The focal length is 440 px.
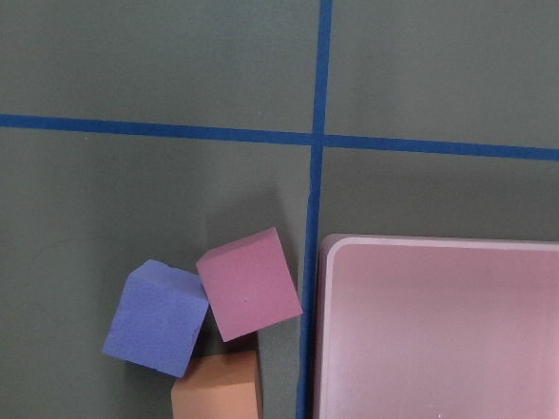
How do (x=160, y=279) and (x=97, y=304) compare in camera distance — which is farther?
(x=97, y=304)

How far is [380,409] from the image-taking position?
377mm

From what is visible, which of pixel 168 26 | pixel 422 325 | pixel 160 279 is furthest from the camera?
pixel 422 325

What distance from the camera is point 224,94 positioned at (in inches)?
13.96

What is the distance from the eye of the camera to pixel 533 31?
36.0 cm

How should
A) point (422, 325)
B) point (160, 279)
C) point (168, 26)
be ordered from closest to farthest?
point (160, 279) → point (168, 26) → point (422, 325)

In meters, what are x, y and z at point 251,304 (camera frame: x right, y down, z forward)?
(-0.020, 0.066, 0.308)

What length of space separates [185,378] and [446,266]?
0.23 meters

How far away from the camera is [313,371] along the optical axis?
0.38 m

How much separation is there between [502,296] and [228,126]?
274 millimetres

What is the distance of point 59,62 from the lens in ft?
1.14

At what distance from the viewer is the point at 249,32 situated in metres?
0.35

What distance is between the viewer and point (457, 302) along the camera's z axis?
1.225ft

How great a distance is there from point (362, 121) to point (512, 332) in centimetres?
22.4

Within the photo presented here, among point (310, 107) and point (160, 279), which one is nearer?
point (160, 279)

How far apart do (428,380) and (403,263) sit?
0.343 feet

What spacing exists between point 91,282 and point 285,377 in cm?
18.0

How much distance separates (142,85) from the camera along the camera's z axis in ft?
1.16

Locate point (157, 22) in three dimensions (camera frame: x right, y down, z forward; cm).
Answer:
(-9.7, -14.9, 34.8)

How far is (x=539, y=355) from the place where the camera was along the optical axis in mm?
379

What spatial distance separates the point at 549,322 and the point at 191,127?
34.8 cm

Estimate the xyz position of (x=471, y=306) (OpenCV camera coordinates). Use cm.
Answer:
(16.4, 8.3, 37.4)
